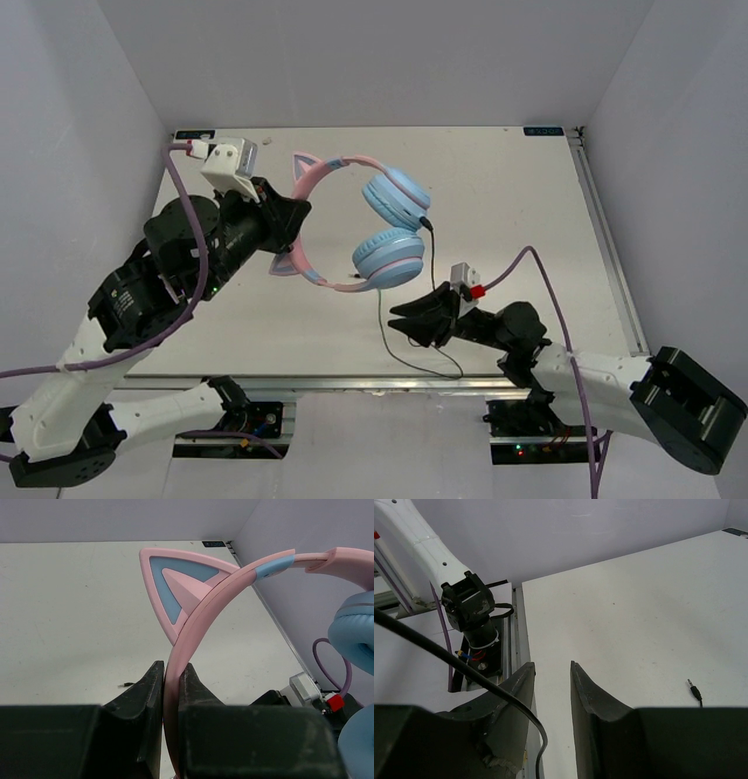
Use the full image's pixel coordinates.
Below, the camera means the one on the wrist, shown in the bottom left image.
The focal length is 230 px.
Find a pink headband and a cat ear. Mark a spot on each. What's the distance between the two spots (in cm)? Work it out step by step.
Pink headband: pixel (199, 616), depth ≈ 11.8 cm
Cat ear: pixel (175, 580), depth ≈ 12.1 cm
Gap in the image plane ≈ 2.2 cm
Depth gap = 12.1 − 11.8 = 0.3 cm
Straight-line distance = √(gap in the image plane² + depth gap²) = √(2.2² + 0.3²) = 2.2 cm
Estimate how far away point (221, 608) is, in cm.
12.4
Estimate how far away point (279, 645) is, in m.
0.793
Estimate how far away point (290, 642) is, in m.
0.850
